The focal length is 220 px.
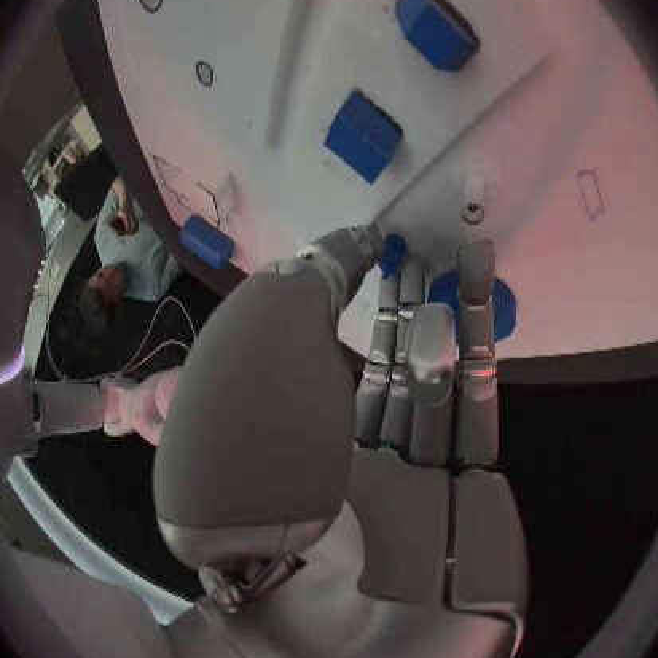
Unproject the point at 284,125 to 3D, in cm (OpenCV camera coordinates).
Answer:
(-2.1, -7.6, 8.3)

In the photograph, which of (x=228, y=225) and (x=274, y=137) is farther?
(x=228, y=225)

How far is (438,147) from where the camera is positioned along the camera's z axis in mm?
62

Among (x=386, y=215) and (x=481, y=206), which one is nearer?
(x=481, y=206)

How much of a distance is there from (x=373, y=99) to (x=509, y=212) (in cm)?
6.8

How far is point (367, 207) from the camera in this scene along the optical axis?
10.4cm

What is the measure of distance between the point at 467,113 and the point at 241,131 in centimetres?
10.8

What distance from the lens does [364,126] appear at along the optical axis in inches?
2.24

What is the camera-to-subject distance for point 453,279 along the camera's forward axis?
0.113 m

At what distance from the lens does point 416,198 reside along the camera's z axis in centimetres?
9.1

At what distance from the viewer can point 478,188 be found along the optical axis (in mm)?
65

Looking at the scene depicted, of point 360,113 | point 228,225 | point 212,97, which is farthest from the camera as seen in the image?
point 228,225

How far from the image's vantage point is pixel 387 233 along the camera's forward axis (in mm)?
119

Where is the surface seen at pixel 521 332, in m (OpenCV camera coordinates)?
(0.142, 0.003, 0.123)

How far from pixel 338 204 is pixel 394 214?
0.100 feet

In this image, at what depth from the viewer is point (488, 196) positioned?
0.071 m

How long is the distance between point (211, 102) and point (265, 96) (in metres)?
0.041

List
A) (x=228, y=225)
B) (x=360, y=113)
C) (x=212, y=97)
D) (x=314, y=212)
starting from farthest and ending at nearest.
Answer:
(x=228, y=225), (x=314, y=212), (x=212, y=97), (x=360, y=113)

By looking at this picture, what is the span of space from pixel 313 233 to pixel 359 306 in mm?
84

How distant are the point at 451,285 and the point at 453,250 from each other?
18 millimetres

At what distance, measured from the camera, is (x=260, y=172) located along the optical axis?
11.8 centimetres

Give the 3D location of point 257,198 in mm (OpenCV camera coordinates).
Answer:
(-52, -75, 142)
